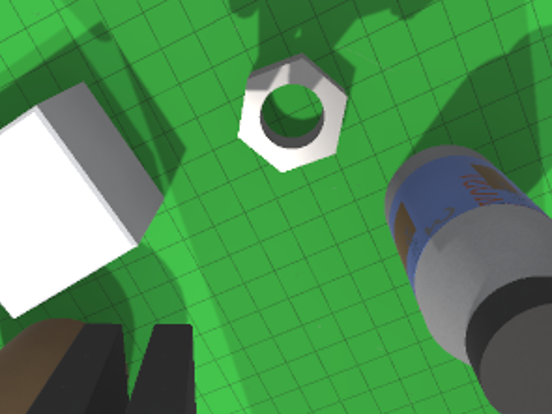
the bottle at pixel (504, 289) z distance from camera	14.7cm
the nut at pixel (313, 139) z-depth	22.4cm
the spot at (450, 124) distance from viewpoint	23.7cm
viewer distance to the cube at pixel (43, 201)	19.7cm
the spot at (307, 64) z-depth	21.5cm
the spot at (304, 328) camera depth	26.3cm
camera-to-spot at (12, 210) distance	19.8cm
